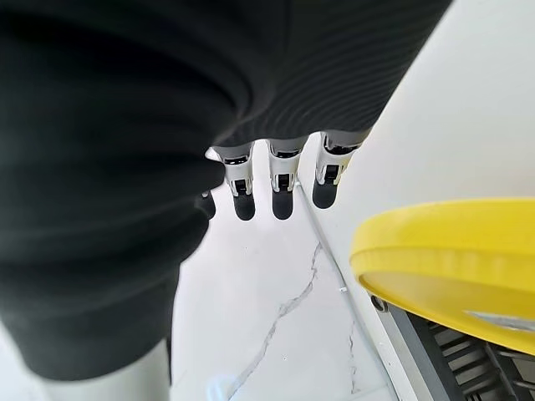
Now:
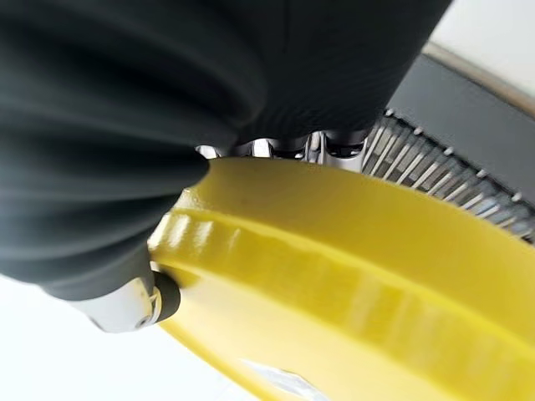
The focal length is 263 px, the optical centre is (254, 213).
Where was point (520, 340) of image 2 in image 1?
out of view
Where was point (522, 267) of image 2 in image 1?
out of view
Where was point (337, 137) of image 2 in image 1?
on the gripper
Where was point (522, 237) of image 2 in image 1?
out of view
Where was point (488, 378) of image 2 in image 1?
out of view
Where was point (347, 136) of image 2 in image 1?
on the gripper
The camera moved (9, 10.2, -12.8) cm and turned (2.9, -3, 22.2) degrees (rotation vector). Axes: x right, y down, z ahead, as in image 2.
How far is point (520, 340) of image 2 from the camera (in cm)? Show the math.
Match in image 1: out of view, so can't triangulate
Estimated depth ~ 6.7 cm
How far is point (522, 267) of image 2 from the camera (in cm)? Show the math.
Match in image 1: out of view, so can't triangulate
Estimated depth ~ 7.4 cm
